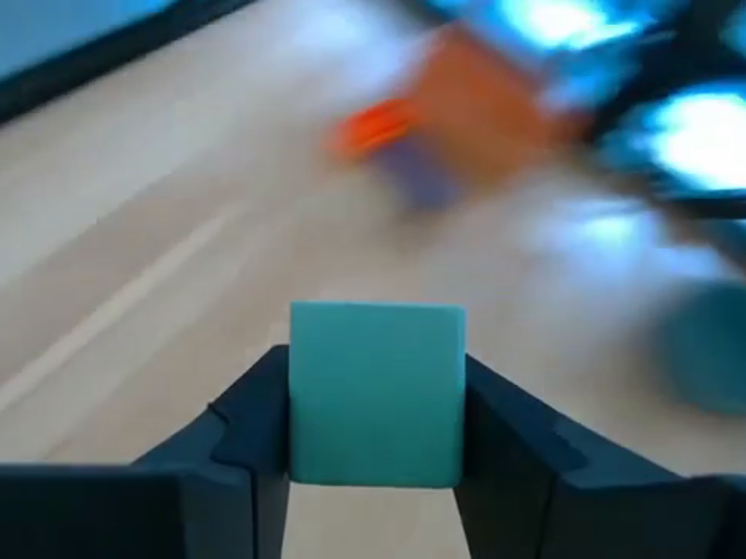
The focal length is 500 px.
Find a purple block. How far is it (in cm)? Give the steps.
Pixel: (425, 184)
Opposite edges: (391, 144), (445, 206)
Size in pixels = √((445 - 391)² + (206 - 144)²) = 82 px
Actual size ≈ 7.6 cm
Distance from the camera = focal length × actual size / size in pixels = 500 × 7.6 / 82 = 46.3 cm
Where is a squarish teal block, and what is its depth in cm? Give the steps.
Pixel: (376, 351)
Opposite edges: (376, 303), (376, 485)
Size in pixels = 485 - 303 = 182 px
Actual size ≈ 3.0 cm
Distance from the camera = focal length × actual size / size in pixels = 500 × 3.0 / 182 = 8.2 cm
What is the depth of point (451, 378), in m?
0.086
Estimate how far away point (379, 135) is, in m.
0.454
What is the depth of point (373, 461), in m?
0.081
